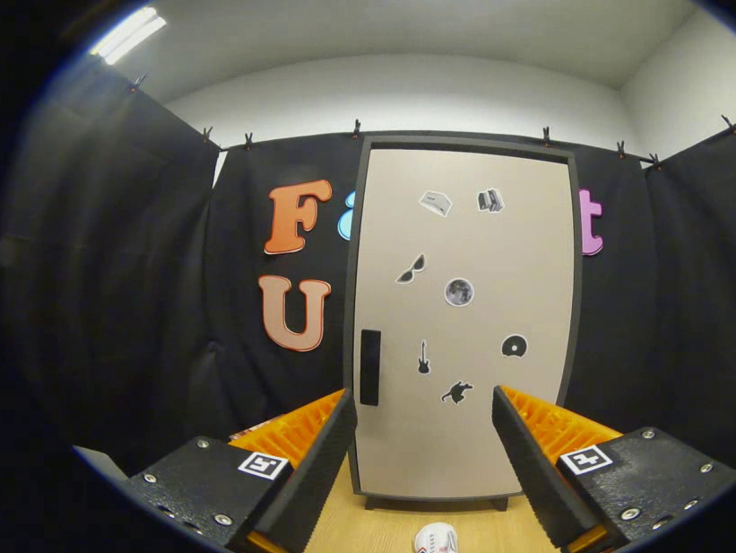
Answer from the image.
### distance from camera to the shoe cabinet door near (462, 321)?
41.2 cm.

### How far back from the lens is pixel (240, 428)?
96.4 cm.

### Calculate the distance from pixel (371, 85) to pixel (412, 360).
180.1 cm.

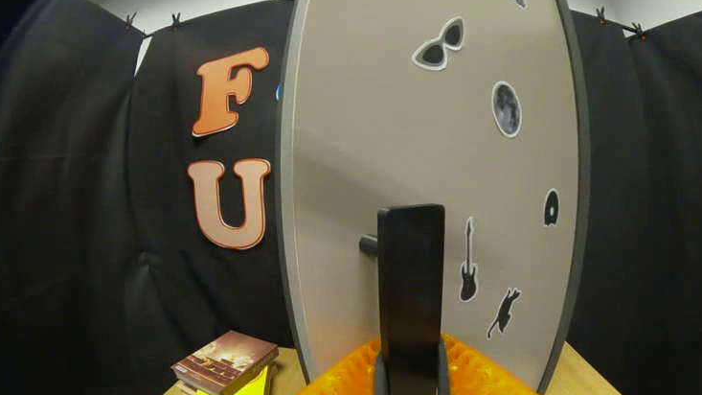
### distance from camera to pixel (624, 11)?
16.1 cm.

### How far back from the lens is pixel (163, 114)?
23.7 cm.

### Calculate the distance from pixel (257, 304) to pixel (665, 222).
32.9 cm.

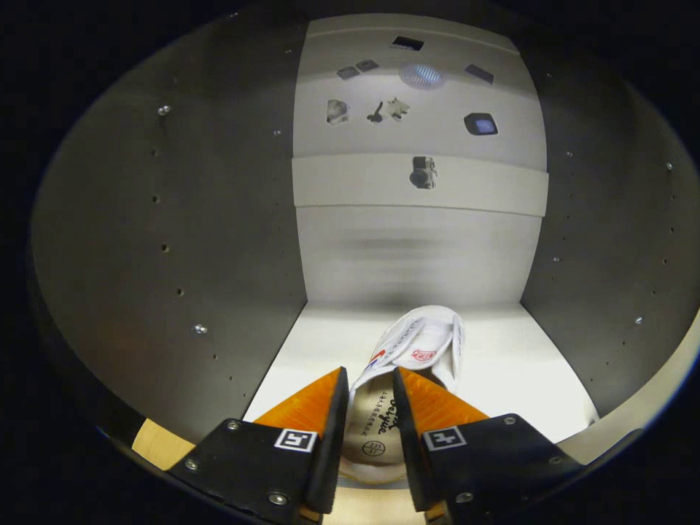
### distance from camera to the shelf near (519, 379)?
17.2 cm.

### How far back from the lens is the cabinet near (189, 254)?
13.0 cm.

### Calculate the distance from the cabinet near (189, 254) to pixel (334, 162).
21.0 cm.

